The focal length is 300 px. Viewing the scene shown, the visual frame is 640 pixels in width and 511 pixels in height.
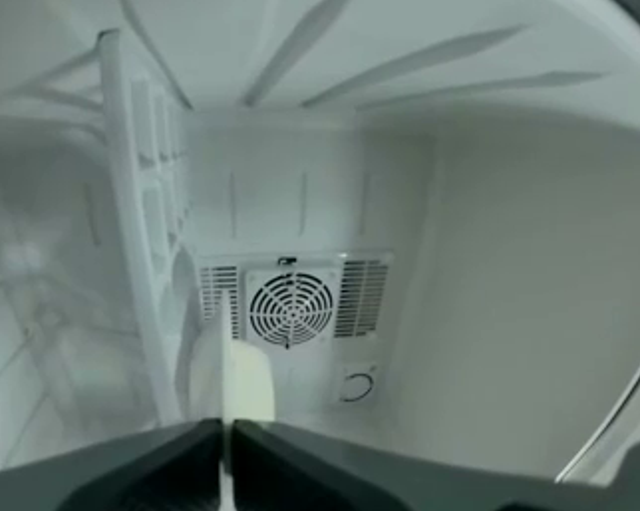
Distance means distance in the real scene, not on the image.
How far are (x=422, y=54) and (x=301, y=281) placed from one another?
0.695ft

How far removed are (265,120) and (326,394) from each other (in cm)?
30.5

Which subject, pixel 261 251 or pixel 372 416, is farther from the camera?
pixel 372 416

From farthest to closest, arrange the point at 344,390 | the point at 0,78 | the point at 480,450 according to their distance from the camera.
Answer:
the point at 344,390 > the point at 480,450 > the point at 0,78

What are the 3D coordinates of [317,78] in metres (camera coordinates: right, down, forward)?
(0.002, -0.072, 0.116)

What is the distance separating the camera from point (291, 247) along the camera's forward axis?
0.27 m

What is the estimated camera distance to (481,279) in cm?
23.8

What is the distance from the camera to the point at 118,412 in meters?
0.27

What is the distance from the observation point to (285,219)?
25.7 centimetres

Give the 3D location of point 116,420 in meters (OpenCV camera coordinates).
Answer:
(-0.236, 0.205, 0.275)

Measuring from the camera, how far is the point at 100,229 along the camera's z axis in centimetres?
20.6

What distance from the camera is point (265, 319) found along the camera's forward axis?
0.28m

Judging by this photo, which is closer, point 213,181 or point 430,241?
point 213,181

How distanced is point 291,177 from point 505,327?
0.20 metres

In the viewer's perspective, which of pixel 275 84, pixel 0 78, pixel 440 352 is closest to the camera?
pixel 0 78

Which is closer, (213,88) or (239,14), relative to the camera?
(239,14)

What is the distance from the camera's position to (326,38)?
0.238 feet

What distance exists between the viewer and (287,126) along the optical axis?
228 millimetres

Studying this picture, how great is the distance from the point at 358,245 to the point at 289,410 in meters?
0.22

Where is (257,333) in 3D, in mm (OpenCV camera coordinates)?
(-59, 76, 284)

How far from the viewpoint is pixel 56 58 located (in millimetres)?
49

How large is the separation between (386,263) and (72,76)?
28.3 centimetres
